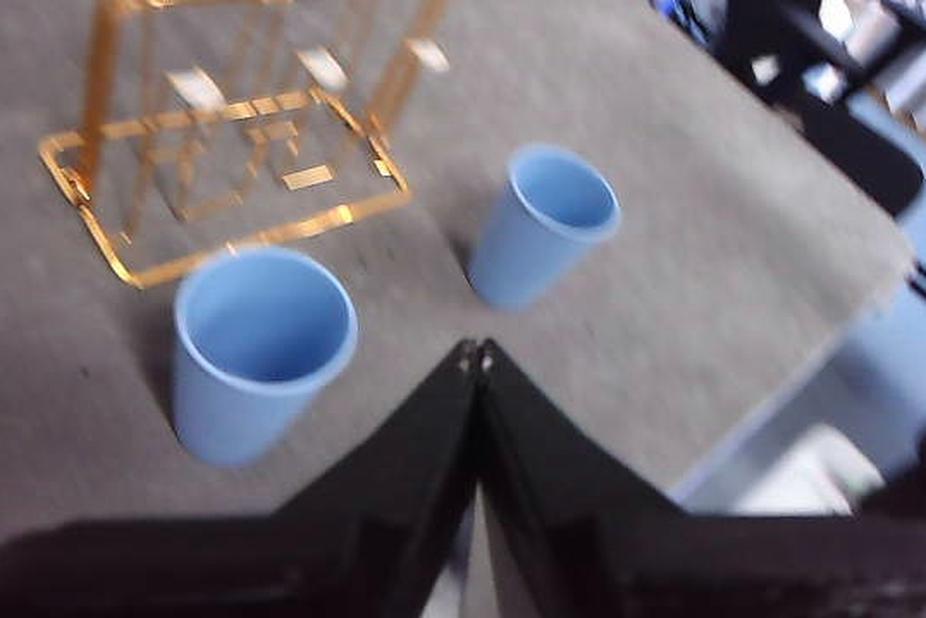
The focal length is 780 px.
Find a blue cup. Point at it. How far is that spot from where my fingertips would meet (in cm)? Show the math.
Where the fingertips would meet: pixel (475, 365), depth ≈ 13.3 cm
Blue cup: pixel (265, 319), depth ≈ 42.7 cm
Forward = object depth - fingertip depth = 42.7 - 13.3 = 29.4 cm
Right of the fingertips ≈ -11.5 cm
Down from the fingertips ≈ 3.4 cm
Straight-line distance = √(forward² + right² + down²) = √(29.4² + (-11.5)² + 3.4²) = 31.8 cm
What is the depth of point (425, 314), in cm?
55.2
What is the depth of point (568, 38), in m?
0.905
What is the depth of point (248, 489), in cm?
42.4
